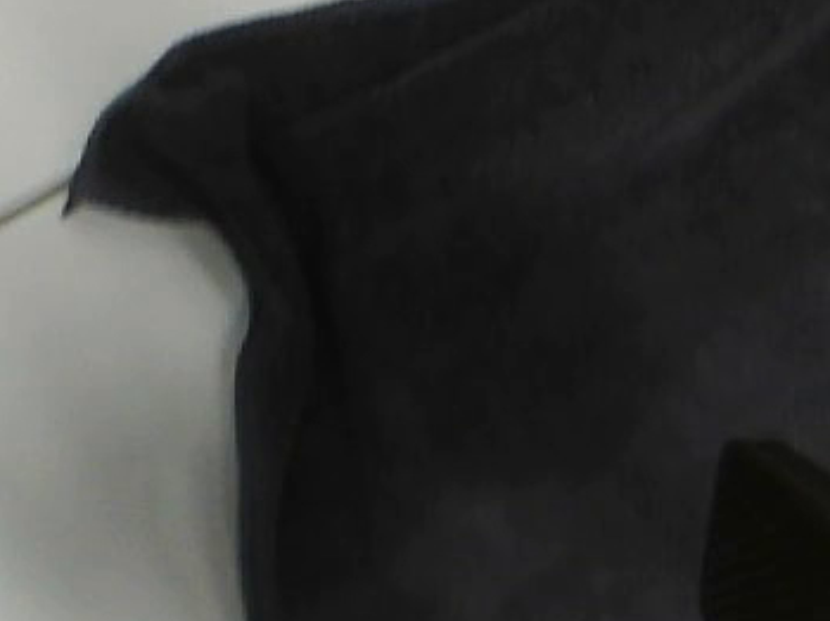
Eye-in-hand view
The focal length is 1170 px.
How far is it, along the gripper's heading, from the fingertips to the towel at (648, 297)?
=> about 14.1 centimetres
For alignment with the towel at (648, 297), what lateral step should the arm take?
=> right: 7.4 centimetres
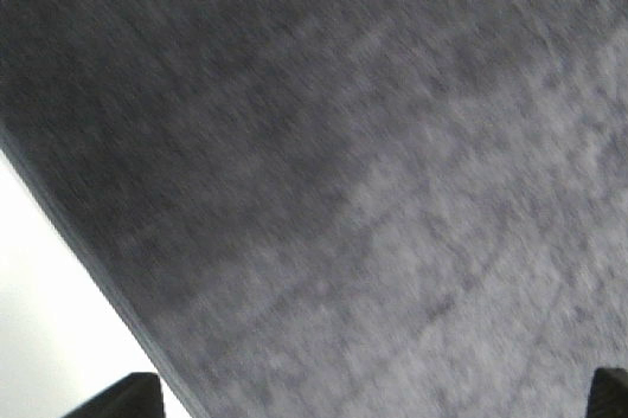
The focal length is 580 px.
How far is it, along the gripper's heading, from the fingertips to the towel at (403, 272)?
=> about 15.3 centimetres
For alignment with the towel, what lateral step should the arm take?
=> right: 1.5 centimetres
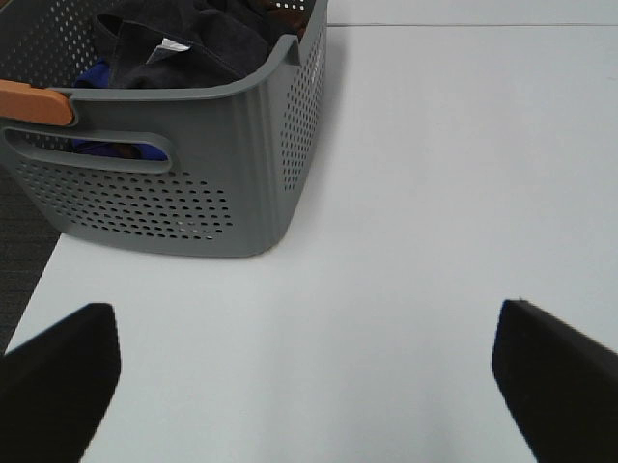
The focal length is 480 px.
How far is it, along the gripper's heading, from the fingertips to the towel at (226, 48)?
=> about 42.3 centimetres
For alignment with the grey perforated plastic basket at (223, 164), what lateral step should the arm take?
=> left: 5.6 centimetres
